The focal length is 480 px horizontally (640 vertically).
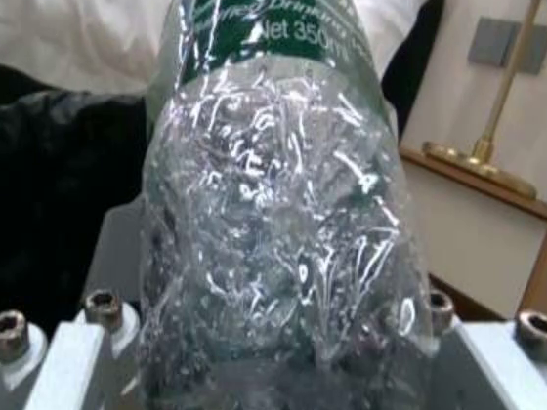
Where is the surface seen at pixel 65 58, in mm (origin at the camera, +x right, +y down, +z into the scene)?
(-296, -158, 641)

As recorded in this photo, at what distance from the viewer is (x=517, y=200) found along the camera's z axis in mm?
938

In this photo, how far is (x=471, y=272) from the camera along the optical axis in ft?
3.204

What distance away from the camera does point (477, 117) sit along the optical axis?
4.448ft

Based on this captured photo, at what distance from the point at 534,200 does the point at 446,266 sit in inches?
6.82

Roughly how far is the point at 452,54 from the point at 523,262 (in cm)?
63.0

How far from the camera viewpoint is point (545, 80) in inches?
50.34

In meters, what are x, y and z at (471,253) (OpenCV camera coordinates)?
(0.371, 0.070, 0.980)

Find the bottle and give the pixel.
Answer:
[279,210]

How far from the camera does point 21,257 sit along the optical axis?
0.237m

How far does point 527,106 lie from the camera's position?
1.296 metres

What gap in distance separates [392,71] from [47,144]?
4.193ft

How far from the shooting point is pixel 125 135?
0.856 feet

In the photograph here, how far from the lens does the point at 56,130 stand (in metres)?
0.245
